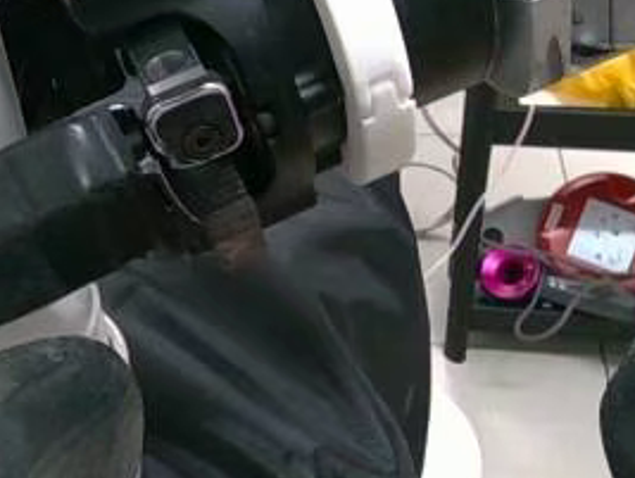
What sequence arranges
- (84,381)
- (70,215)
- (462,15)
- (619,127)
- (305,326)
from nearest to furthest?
(84,381)
(70,215)
(462,15)
(305,326)
(619,127)

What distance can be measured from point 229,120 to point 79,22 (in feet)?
0.090

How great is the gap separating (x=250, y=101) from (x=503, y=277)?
0.953 metres

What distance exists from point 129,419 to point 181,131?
0.149ft

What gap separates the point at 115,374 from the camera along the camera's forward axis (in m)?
0.097

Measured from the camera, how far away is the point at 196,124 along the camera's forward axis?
5.21 inches

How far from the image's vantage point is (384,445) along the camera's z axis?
8.85 inches

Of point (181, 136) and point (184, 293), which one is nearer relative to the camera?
point (181, 136)

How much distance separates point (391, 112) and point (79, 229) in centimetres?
5.0

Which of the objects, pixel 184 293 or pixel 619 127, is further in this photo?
pixel 619 127

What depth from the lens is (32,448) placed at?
0.074m

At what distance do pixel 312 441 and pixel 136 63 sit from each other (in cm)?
11.1

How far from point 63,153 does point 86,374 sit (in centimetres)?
4.7

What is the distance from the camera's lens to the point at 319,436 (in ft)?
0.731

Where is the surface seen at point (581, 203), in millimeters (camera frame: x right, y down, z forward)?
(299, -40, 1118)

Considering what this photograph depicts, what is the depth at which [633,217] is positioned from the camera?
1106 millimetres

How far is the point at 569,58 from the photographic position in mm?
178

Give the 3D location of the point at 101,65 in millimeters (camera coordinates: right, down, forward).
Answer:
(-34, -27, 155)

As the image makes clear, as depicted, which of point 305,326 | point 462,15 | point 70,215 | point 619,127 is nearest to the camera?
point 70,215

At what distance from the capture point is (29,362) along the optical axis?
0.291 ft

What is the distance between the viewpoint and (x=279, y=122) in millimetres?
146

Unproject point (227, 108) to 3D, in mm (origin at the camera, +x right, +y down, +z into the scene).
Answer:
(-12, -18, 134)

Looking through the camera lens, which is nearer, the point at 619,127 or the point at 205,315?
the point at 205,315
